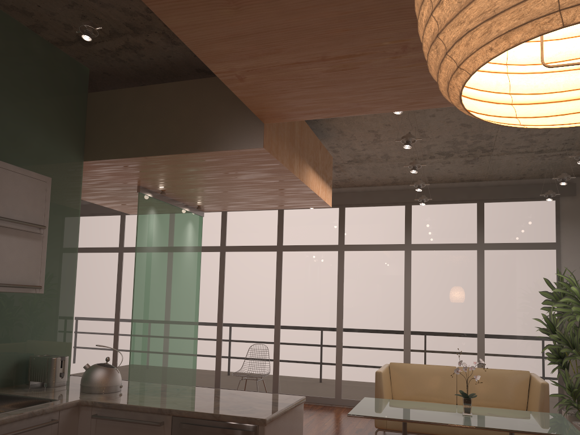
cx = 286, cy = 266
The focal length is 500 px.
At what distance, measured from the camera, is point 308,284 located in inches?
313

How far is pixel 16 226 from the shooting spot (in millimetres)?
2969

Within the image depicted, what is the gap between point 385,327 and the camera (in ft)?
24.7

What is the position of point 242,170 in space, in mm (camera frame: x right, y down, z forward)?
(-369, -800, 4174)

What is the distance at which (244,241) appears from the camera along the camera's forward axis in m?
8.37

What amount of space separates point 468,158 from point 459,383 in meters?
2.75

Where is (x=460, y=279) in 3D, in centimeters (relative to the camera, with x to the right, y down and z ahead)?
(252, 20, 725)

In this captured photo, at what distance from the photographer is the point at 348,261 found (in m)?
7.78

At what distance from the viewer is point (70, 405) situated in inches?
115

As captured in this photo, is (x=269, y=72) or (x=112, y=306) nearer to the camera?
(x=269, y=72)

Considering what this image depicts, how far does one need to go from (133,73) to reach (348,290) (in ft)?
15.3

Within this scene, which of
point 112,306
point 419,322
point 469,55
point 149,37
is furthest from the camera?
point 112,306

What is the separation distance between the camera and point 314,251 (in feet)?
26.1

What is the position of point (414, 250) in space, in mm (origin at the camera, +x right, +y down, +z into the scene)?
(1924, -231, 7483)

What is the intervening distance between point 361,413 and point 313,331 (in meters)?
3.39

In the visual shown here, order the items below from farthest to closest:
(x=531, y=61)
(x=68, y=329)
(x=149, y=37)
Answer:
1. (x=68, y=329)
2. (x=149, y=37)
3. (x=531, y=61)

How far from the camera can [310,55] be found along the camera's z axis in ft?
8.49

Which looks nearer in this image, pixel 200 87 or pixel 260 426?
pixel 260 426

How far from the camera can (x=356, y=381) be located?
24.9ft

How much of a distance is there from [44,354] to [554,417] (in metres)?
4.38

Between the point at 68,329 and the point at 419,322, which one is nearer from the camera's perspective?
the point at 68,329

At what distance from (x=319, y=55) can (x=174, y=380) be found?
3.95m

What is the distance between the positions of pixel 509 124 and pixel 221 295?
783 centimetres
